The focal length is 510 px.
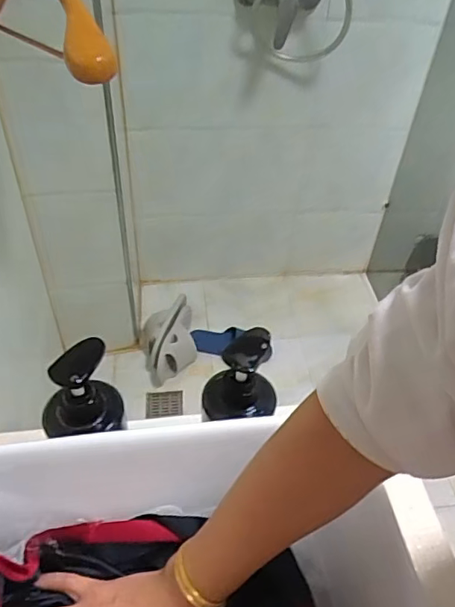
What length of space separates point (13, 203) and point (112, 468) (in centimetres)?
88.3

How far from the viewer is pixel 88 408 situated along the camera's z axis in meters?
0.446

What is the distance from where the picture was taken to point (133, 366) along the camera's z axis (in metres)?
1.612

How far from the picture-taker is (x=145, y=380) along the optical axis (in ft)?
5.243

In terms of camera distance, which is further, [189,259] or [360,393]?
[189,259]

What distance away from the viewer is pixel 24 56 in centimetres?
93.6

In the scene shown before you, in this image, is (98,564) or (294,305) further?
(294,305)

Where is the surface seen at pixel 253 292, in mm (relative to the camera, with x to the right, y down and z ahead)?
(96, -41, 1886)

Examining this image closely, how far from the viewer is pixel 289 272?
1.926 meters

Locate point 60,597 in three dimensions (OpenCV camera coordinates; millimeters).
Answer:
(-131, 232, 412)

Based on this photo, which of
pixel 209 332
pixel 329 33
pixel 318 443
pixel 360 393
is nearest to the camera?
pixel 360 393

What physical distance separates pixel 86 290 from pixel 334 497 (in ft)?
3.899

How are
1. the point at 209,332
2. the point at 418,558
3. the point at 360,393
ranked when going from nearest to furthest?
the point at 360,393
the point at 418,558
the point at 209,332

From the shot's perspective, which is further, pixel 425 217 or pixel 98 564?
pixel 425 217

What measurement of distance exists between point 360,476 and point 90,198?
3.503 feet

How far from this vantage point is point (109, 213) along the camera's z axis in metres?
1.279

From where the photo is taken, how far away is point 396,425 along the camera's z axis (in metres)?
0.255

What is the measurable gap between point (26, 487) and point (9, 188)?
86.6 centimetres

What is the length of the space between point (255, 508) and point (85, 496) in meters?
0.174

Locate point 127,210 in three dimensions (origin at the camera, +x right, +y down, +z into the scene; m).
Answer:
(-0.321, -0.300, 1.661)

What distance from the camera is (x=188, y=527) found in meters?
0.439

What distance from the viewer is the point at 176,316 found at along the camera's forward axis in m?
1.631

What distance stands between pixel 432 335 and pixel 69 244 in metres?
1.165
